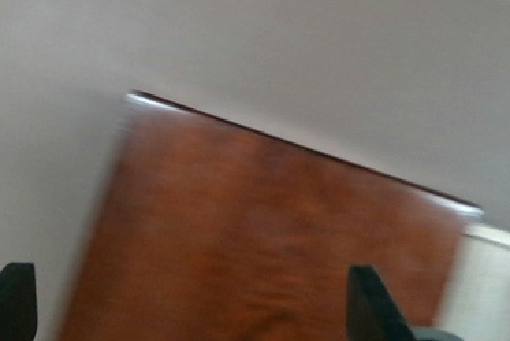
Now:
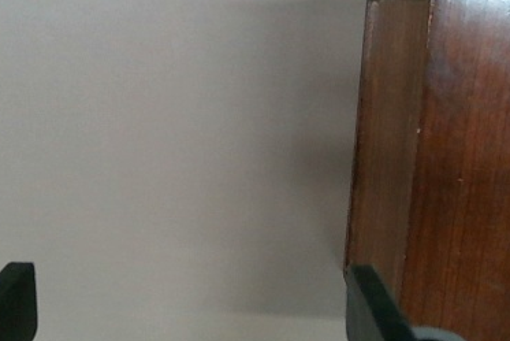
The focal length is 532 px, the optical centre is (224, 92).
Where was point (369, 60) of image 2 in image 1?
hidden
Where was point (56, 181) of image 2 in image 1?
out of view
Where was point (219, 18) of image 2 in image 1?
[47, 93]
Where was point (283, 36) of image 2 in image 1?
[99, 127]
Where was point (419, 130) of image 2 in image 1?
[86, 233]
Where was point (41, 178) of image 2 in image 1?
out of view
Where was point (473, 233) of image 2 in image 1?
out of view
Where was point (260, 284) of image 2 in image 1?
out of view
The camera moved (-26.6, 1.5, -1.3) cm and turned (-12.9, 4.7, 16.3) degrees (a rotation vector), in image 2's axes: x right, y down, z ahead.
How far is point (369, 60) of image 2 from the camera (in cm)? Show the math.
In image 1: hidden, so can't triangulate
Depth ≈ 57.6 cm
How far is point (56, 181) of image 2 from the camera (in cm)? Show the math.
In image 1: out of view, so can't triangulate
Depth ≈ 65.3 cm
